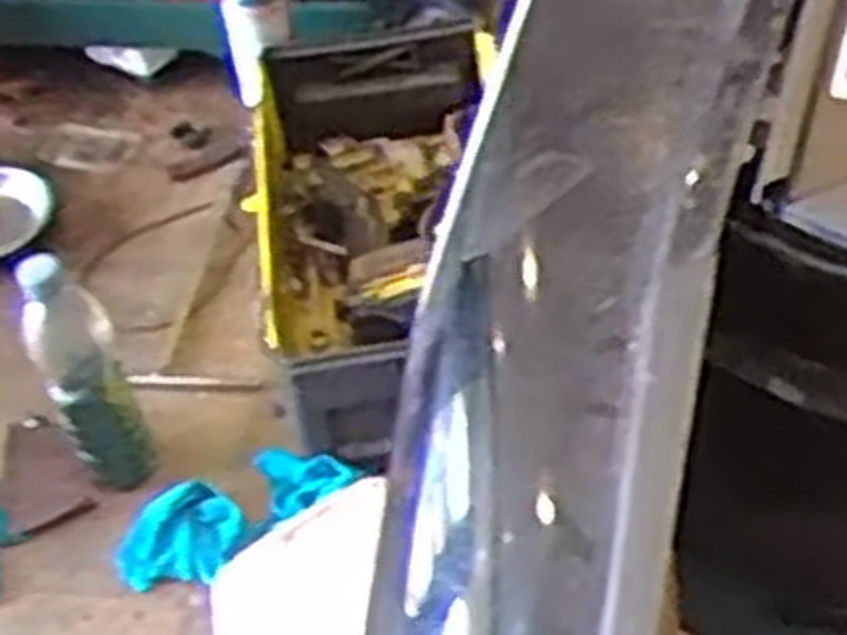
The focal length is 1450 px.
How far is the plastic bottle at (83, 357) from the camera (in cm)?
125.2
